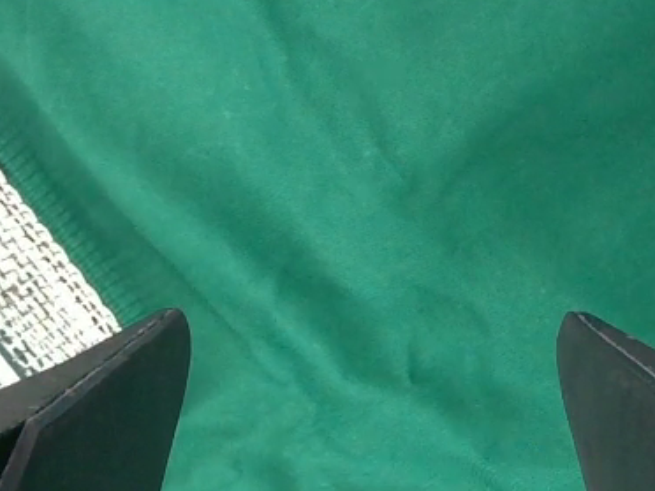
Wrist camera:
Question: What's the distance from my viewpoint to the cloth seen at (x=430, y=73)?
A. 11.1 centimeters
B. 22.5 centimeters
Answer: B. 22.5 centimeters

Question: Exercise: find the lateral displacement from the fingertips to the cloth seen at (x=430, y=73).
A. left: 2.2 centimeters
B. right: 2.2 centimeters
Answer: B. right: 2.2 centimeters

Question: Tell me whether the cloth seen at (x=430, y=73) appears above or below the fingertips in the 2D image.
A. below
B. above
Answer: B. above

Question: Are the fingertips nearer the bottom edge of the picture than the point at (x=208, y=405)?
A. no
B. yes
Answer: A. no

